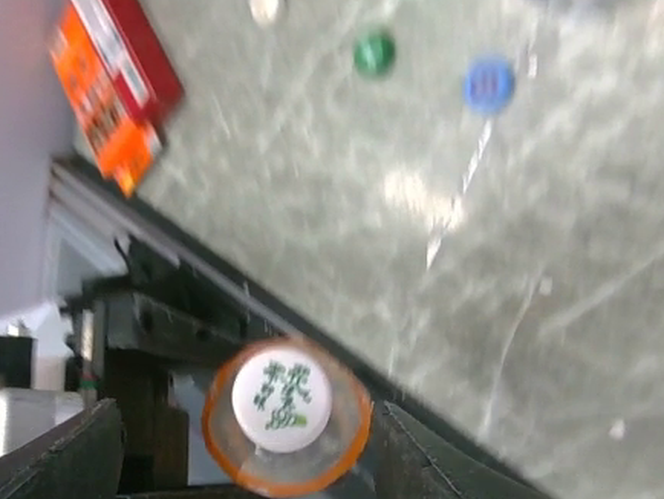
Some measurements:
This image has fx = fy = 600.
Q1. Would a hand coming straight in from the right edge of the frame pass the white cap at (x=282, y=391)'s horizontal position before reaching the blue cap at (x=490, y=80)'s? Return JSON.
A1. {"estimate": "no"}

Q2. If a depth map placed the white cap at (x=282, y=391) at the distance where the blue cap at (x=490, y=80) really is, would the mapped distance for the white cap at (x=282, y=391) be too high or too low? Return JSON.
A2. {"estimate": "too high"}

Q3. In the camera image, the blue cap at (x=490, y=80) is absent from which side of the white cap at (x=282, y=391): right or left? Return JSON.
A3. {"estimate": "left"}

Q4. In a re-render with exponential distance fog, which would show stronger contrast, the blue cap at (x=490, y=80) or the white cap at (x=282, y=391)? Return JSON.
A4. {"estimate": "the white cap"}

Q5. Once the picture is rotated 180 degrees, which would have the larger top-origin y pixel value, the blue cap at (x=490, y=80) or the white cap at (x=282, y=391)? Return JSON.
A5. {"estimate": "the blue cap"}

